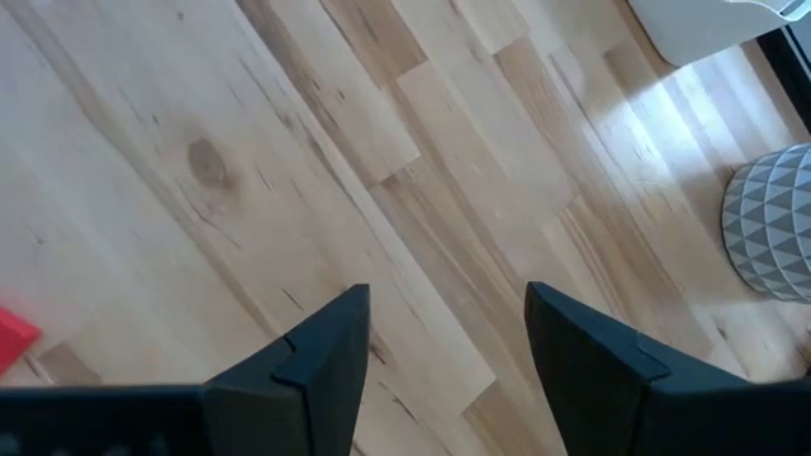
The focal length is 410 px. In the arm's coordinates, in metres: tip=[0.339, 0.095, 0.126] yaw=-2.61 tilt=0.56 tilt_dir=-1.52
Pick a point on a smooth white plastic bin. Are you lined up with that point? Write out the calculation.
Smooth white plastic bin: pixel (693, 27)
Spot straight below the gripper: (365, 289)
Gap right in the picture: about 0.247 m
Gap up in the picture: about 0.199 m
Picture right, in the arm's axes = (cos(yaw), sin(yaw)) = (cos(-2.61), sin(-2.61)) = (-0.862, -0.507)
Picture up, in the arm's axes = (-sin(yaw), cos(yaw)) = (0.507, -0.862)
Move = gap right * picture right + gap up * picture up = 0.247 * (-0.862, -0.507) + 0.199 * (0.507, -0.862) = (-0.112, -0.297) m
New position = tip + move = (0.339, 0.095) + (-0.112, -0.297) = (0.227, -0.202) m
Distance to move = sqrt((-0.112)^2 + (-0.297)^2) = 0.317 m
Lined up (within 0.02 m)? 0.317 >= 0.02, so no
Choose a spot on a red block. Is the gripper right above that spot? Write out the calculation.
Red block: pixel (20, 333)
Spot straight below the gripper: (365, 289)
Gap right in the picture: about -0.155 m
Gap up in the picture: about -0.019 m
Picture right, in the arm's axes = (cos(yaw), sin(yaw)) = (cos(-2.61), sin(-2.61)) = (-0.862, -0.507)
Picture up, in the arm's axes = (-sin(yaw), cos(yaw)) = (0.507, -0.862)
Move = gap right * picture right + gap up * picture up = -0.155 * (-0.862, -0.507) + (-0.019) * (0.507, -0.862) = (0.124, 0.095) m
New position = tip + move = (0.339, 0.095) + (0.124, 0.095) = (0.463, 0.190) m
Distance to move = sqrt(0.124^2 + 0.095^2) = 0.156 m
Lined up (within 0.02 m)? 0.156 >= 0.02, so no
